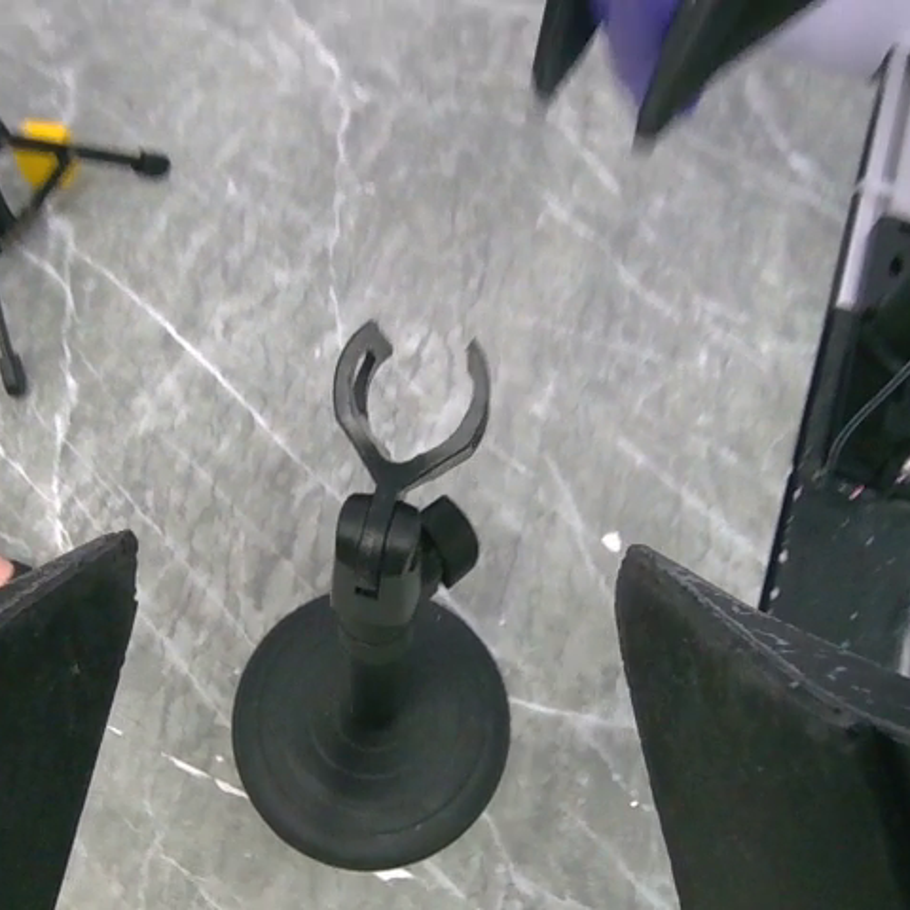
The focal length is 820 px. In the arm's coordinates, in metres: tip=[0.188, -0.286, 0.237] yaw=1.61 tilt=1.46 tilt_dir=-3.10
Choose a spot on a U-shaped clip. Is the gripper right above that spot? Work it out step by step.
U-shaped clip: pixel (397, 474)
Where the gripper would land: (373, 787)
Error right in the picture ≈ 0.004 m
Error up in the picture ≈ 0.037 m
Picture right, in the arm's axes = (cos(yaw), sin(yaw)) = (cos(1.61), sin(1.61)) = (-0.039, 0.999)
Picture up, in the arm's axes = (-sin(yaw), cos(yaw)) = (-0.999, -0.039)
Move = error right × picture right + error up × picture up = 0.004 × (-0.039, 0.999) + 0.037 × (-0.999, -0.039) = (-0.037, 0.003) m
Goal = tip + move = (0.188, -0.286) + (-0.037, 0.003) = (0.151, -0.283) m
Length of the move = √((-0.037)² + 0.003²) = 0.037 m
Lined up (within 0.02 m)? 0.037 ≥ 0.02, so no
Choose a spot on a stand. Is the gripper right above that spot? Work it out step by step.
Stand: pixel (368, 702)
Where the gripper would land: (373, 787)
Error right in the picture ≈ -0.002 m
Error up in the picture ≈ 0.023 m
Picture right, in the arm's axes = (cos(yaw), sin(yaw)) = (cos(1.61), sin(1.61)) = (-0.039, 0.999)
Picture up, in the arm's axes = (-sin(yaw), cos(yaw)) = (-0.999, -0.039)
Move = error right × picture right + error up × picture up = -0.002 × (-0.039, 0.999) + 0.023 × (-0.999, -0.039) = (-0.023, -0.003) m
Goal = tip + move = (0.188, -0.286) + (-0.023, -0.003) = (0.165, -0.289) m
Length of the move = √((-0.023)² + (-0.003)²) = 0.023 m
Lined up (within 0.02 m)? 0.023 ≥ 0.02, so no
